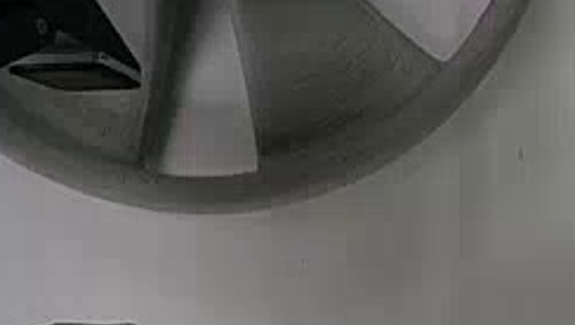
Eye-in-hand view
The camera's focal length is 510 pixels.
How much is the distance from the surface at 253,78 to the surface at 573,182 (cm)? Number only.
16.0
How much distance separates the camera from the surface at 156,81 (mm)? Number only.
257
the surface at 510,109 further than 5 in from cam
Yes.
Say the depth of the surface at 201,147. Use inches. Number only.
10.2
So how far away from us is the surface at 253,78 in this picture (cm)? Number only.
24.1
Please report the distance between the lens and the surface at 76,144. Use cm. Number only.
22.8
